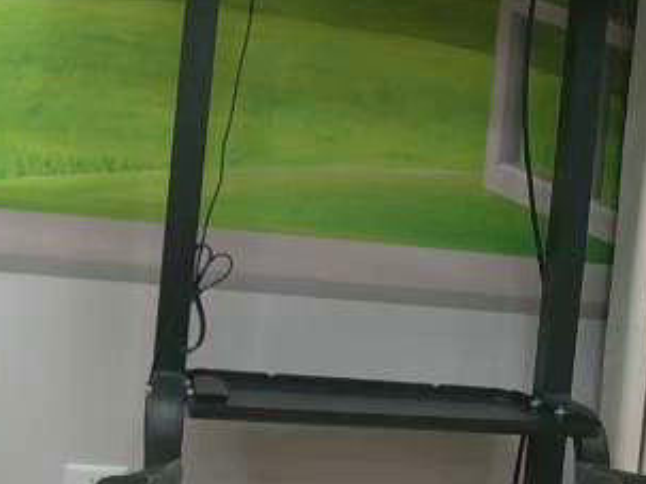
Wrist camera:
depth of the spot at (103, 465)
Use inches. No need to be exact. 44 inches.
Measure the straight-line distance from the spot at (544, 50) to the spot at (216, 135). Use inches. No need to be exact. 19 inches.
How far is the spot at (58, 367) away from the spot at (103, 465), in inches? No need to be exact. 6 inches.
Give the depth of the spot at (148, 148) relative to the camera. Use inches. No need to be exact. 45 inches.
Give me the direct distance from the spot at (148, 148) to the spot at (237, 197). Use inches. No need to be exact. 5 inches.
